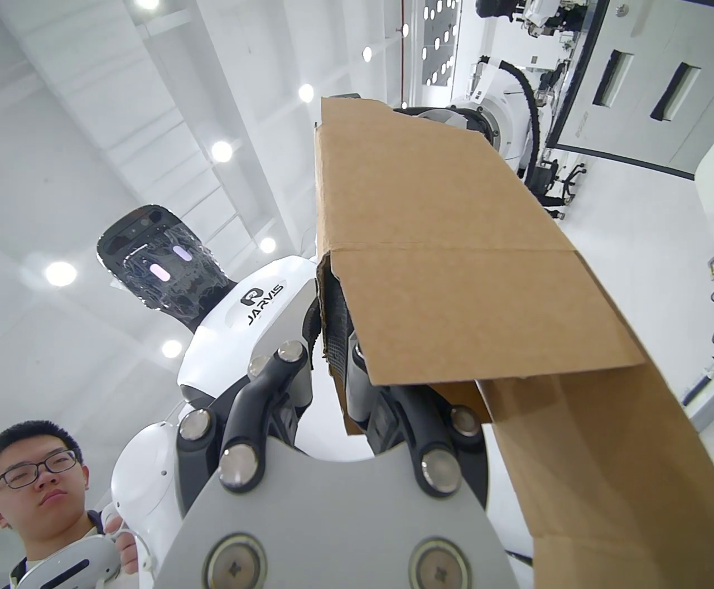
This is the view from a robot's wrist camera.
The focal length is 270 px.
Input: From where this photo was taken, how far away is point (270, 218) (metres)? Answer in JSON.
Output: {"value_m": 4.43}
Input: What's the depth of point (402, 61) in this frame (metres)? Answer in JSON.
Output: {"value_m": 5.31}
Input: Estimate depth: point (252, 254). Measure in metres. Answer in JSON.
Output: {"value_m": 4.28}
